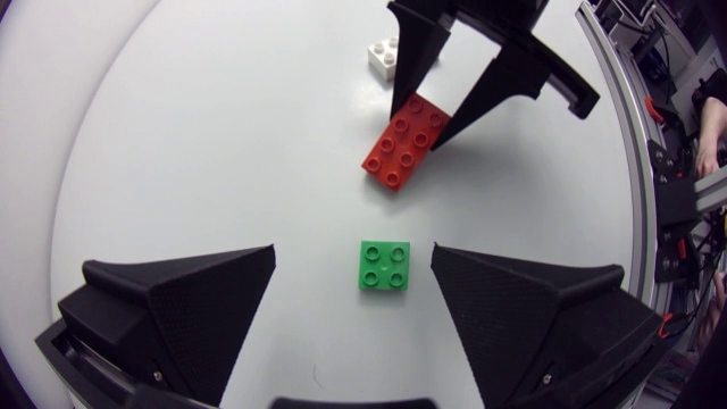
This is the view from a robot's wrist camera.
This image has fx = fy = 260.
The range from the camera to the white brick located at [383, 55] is 8.1 inches.
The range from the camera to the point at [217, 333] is 2.5 inches.
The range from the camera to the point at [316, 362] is 6.2 inches.
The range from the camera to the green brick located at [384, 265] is 6.1 inches.
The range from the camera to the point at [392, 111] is 6.5 inches.
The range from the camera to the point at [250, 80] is 9.2 inches.
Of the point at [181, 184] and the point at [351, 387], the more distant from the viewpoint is the point at [181, 184].
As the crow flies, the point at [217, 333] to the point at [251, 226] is 5.3 inches.
